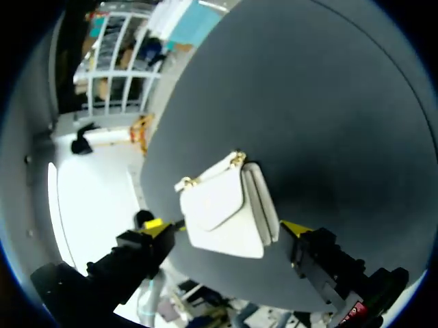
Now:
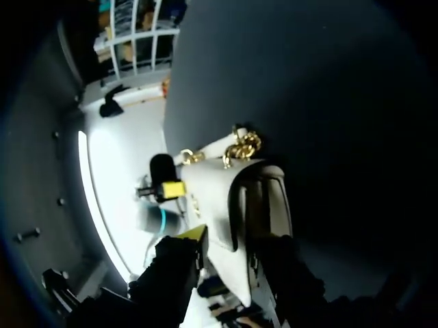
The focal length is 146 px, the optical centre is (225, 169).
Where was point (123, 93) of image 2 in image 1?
[94, 132]
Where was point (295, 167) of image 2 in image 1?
[265, 165]
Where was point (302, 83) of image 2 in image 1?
[264, 128]
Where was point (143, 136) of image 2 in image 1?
[111, 180]
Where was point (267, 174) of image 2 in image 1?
[252, 170]
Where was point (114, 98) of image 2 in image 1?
[85, 135]
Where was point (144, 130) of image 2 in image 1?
[112, 173]
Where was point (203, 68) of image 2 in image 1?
[203, 118]
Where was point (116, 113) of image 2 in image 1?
[86, 152]
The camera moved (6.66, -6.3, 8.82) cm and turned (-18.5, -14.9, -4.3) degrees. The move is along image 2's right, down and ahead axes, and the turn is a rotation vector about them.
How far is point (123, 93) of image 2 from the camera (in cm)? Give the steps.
Same point in image 1: (94, 132)
Lens distortion: too large to triangulate
Depth by eye ≈ 219.6 cm
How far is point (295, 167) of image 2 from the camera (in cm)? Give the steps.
Same point in image 1: (265, 165)
Lens distortion: too large to triangulate
Depth by eye ≈ 9.1 cm
